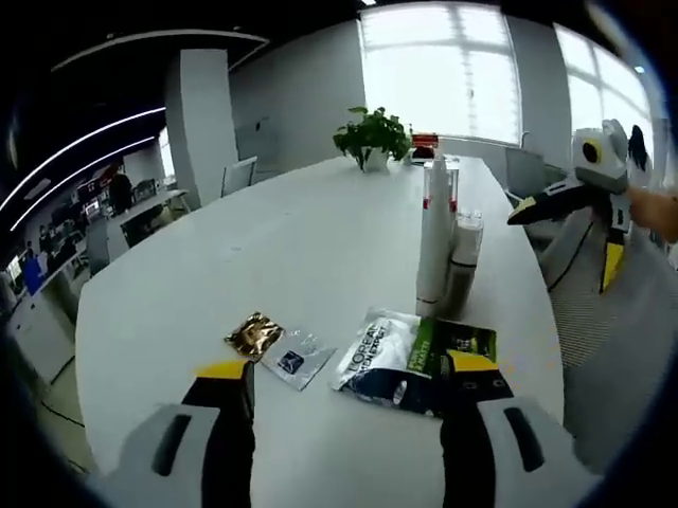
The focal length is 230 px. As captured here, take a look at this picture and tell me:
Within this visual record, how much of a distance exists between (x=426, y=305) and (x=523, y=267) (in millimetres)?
230

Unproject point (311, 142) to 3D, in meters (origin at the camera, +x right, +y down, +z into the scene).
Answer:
(-0.421, -1.432, 2.620)

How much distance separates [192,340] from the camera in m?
0.233

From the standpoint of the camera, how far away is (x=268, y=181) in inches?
43.20

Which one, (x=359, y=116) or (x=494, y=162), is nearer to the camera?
(x=494, y=162)

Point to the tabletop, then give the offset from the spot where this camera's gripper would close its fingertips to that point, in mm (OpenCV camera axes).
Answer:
(265, 254), offset (-150, -48, 289)

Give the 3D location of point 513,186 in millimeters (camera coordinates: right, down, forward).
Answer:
(1273, -502, 1282)

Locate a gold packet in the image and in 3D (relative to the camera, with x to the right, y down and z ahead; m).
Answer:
[253,336], at (-0.110, 0.100, 0.242)

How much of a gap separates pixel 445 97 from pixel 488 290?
94.92 inches

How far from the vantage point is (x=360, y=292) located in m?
0.298

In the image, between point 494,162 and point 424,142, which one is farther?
point 494,162

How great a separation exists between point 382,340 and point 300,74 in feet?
10.423

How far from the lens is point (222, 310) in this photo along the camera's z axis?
11.14 inches

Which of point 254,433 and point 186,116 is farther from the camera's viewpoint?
point 186,116

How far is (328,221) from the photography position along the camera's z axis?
0.521 m

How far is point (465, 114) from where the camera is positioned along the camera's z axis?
69.12 inches

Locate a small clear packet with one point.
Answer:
(297, 357)

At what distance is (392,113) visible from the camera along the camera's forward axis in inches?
83.33

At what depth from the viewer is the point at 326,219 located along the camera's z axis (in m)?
0.532

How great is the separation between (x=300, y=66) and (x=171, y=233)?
2815 mm
